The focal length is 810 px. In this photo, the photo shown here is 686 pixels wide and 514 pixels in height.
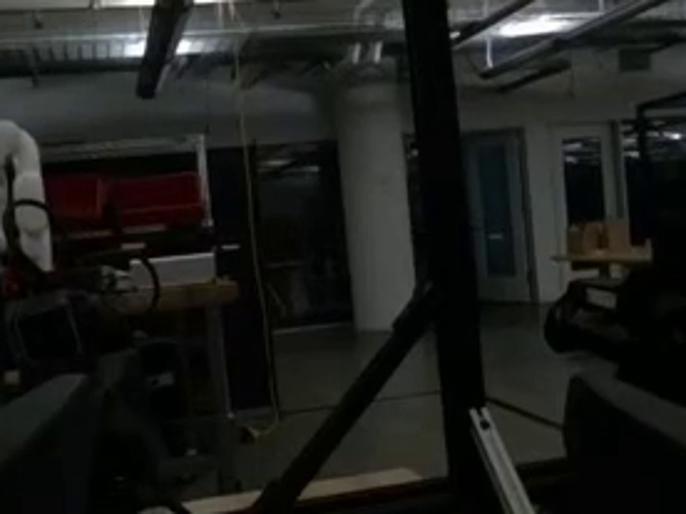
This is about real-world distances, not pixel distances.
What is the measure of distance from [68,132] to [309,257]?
5.753 ft

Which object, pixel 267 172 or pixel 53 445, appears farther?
pixel 267 172

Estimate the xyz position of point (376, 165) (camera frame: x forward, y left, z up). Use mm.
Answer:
(5425, -212, 610)

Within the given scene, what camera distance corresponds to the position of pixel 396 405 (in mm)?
4542

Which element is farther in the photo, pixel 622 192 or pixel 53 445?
pixel 622 192

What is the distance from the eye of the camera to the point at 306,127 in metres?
5.338

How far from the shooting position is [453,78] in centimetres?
80.8

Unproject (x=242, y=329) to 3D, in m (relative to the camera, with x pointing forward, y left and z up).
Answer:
(4.502, 0.572, -0.407)

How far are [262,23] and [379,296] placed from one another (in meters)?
1.912

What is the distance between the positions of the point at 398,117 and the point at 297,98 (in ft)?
2.282

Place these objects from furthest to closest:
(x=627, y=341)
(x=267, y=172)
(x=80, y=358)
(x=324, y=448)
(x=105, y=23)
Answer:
1. (x=267, y=172)
2. (x=105, y=23)
3. (x=627, y=341)
4. (x=324, y=448)
5. (x=80, y=358)

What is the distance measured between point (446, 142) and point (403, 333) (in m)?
0.194

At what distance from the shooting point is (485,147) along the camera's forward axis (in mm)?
5267

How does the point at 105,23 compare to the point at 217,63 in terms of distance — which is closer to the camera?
the point at 105,23

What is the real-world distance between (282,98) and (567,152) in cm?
188.5

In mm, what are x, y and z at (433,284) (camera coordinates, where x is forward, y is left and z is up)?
(819, -89, -28)

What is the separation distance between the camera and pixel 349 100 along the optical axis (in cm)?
540.3

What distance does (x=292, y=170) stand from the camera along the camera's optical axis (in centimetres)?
529.7

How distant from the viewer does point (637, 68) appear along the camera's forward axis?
546.8cm

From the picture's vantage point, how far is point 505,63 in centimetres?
529.8

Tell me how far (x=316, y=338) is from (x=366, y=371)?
4.500 m

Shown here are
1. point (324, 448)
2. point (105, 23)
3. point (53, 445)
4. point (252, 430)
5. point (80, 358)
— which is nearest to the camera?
point (53, 445)

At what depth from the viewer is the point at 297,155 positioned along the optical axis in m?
5.311
